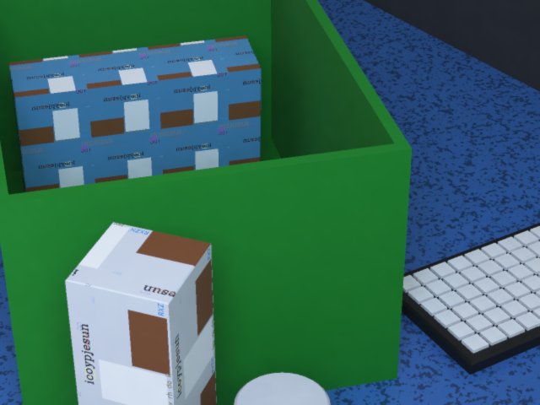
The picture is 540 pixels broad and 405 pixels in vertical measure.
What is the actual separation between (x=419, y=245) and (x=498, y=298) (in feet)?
0.390

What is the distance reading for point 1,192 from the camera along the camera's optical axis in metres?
0.941

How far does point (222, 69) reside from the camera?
1225mm

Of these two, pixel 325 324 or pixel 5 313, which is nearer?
pixel 325 324

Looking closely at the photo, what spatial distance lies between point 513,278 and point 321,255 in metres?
0.247

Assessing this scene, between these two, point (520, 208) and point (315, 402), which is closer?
point (315, 402)

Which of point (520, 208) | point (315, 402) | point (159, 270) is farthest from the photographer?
point (520, 208)

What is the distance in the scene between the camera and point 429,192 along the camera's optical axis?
1.340m

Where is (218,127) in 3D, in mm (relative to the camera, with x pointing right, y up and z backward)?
(-47, 69, -1255)

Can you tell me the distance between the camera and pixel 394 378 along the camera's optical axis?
110.9 cm

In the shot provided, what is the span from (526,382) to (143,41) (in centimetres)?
50.0

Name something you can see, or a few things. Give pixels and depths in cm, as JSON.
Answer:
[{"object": "box", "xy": [137, 112], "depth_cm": 122.3}]

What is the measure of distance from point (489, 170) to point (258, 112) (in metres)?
0.266

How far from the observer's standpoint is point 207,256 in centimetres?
89.9

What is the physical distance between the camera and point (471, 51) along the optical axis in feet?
5.172

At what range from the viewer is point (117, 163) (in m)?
1.251

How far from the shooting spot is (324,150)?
1.205 m

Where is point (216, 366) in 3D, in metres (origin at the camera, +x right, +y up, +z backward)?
(-0.042, -0.128, -1.056)
